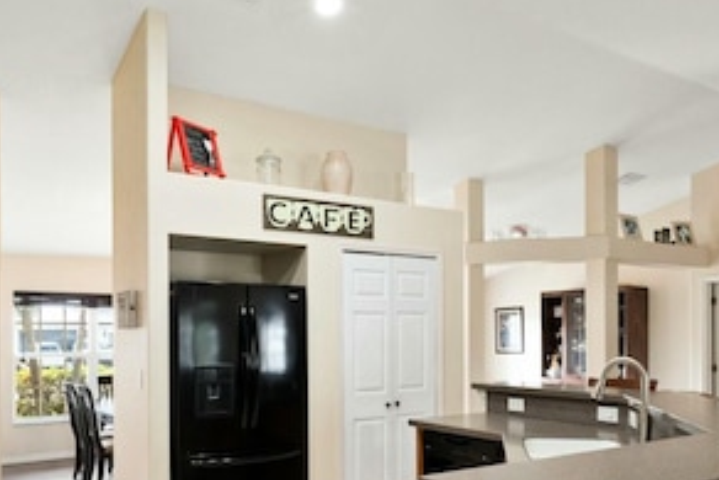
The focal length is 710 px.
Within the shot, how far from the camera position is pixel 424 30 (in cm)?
441

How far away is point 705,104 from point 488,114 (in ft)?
5.83

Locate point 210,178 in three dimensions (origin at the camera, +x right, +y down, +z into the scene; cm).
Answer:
(-88, -34, 423)

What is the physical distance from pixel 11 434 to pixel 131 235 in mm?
4728

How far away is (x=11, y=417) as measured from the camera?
7718mm

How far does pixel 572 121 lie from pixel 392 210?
2.06 m

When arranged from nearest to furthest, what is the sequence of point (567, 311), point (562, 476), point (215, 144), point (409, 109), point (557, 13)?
point (562, 476) < point (557, 13) < point (215, 144) < point (409, 109) < point (567, 311)

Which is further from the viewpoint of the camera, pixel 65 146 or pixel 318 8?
pixel 65 146

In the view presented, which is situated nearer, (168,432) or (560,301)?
(168,432)

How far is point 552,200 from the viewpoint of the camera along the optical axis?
8.79m

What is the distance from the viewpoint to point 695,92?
5.70 m

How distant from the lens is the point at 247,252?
4.85 meters

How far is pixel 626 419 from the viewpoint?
10.3 ft

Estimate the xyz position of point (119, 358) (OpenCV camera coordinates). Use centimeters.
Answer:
(-155, 77, 448)

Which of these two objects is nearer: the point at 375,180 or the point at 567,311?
the point at 375,180

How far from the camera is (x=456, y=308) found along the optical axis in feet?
17.3

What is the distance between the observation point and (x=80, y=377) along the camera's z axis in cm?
833

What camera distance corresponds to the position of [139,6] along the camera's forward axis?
4005 millimetres

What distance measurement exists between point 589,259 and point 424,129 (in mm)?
2175

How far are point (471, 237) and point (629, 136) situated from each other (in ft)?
5.80

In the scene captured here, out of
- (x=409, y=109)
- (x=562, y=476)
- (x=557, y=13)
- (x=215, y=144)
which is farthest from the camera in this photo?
(x=409, y=109)

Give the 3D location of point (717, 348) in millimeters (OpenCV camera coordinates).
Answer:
(3694, 1147, 7309)

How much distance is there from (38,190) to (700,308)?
21.9 ft
